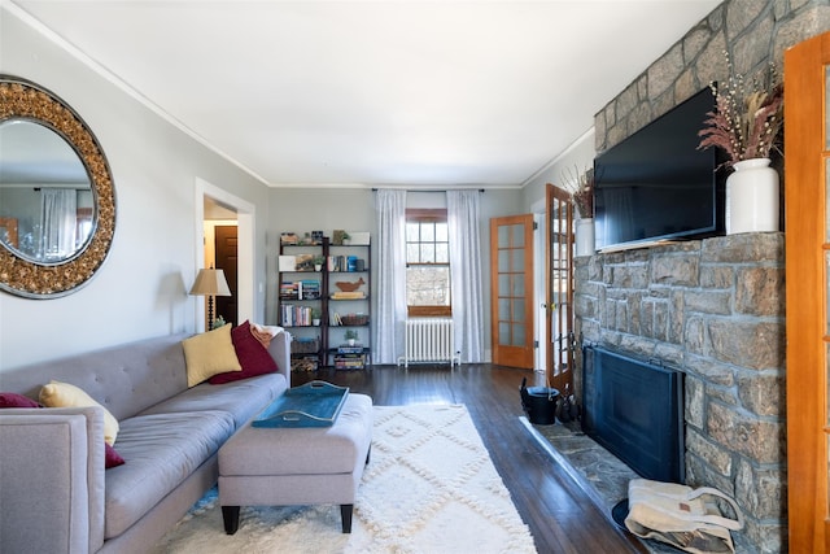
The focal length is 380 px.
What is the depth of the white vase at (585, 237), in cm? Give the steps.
Edges: (584, 218), (584, 256)
True span ≈ 31.1 cm
Apparent span = 256 - 218 = 38 px
Distance = focal length × true span / apparent span = 380 × 31.1 / 38 = 311.0 cm
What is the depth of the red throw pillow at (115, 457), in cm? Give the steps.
Edges: (108, 443), (108, 469)
True span ≈ 10.8 cm
Apparent span = 469 - 443 = 26 px
Distance = focal length × true span / apparent span = 380 × 10.8 / 26 = 157.8 cm
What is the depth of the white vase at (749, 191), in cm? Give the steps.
Edges: (752, 158), (752, 232)
True span ≈ 31.2 cm
Apparent span = 232 - 158 = 74 px
Distance = focal length × true span / apparent span = 380 × 31.2 / 74 = 160.2 cm
